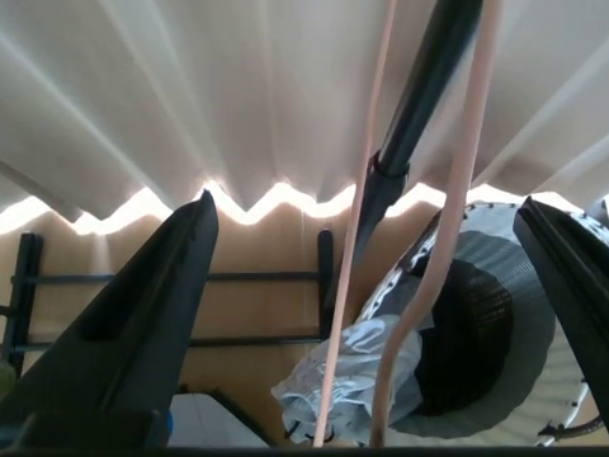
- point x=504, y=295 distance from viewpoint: 90.5 centimeters
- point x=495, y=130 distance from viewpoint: 81.1 centimeters
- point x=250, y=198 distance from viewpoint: 104.1 centimeters
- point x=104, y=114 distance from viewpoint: 63.3 centimeters
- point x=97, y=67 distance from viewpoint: 53.5 centimeters
